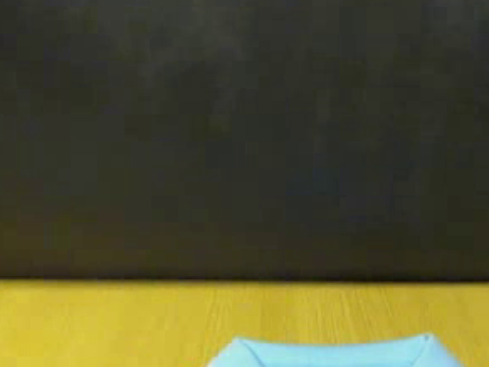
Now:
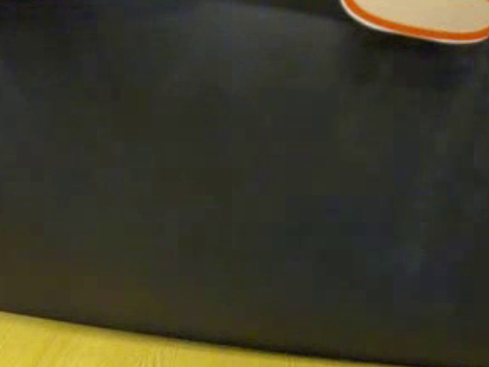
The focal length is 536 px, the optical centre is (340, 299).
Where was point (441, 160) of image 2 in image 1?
[320, 39]
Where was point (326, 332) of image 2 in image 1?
[248, 253]
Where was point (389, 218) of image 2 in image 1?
[278, 112]
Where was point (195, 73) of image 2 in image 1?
[50, 3]
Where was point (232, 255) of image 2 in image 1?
[127, 179]
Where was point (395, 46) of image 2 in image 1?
out of view
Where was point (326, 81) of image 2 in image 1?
out of view
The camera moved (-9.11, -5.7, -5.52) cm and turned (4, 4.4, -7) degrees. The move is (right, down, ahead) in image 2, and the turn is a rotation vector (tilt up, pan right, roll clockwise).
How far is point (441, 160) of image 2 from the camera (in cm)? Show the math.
Same point in image 1: (320, 39)
Lens distortion: too large to triangulate
Depth by eye ≈ 38.6 cm
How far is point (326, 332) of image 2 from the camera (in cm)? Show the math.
Same point in image 1: (248, 253)
Lens distortion: too large to triangulate
Depth by eye ≈ 47.9 cm
